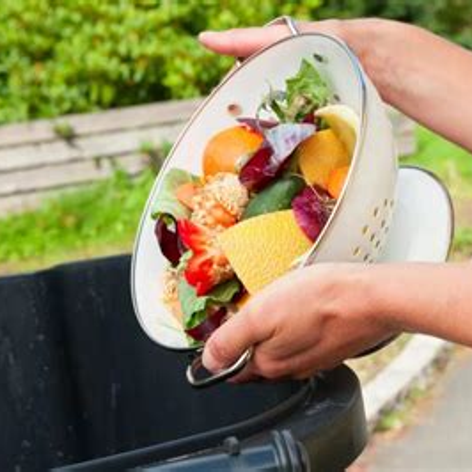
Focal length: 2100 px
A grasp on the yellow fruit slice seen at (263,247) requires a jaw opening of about 0.2 ft.
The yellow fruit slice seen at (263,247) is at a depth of 5.4 ft.
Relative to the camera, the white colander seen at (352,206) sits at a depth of 5.4 ft.
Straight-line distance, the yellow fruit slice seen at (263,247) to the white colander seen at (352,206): 0.3 ft.
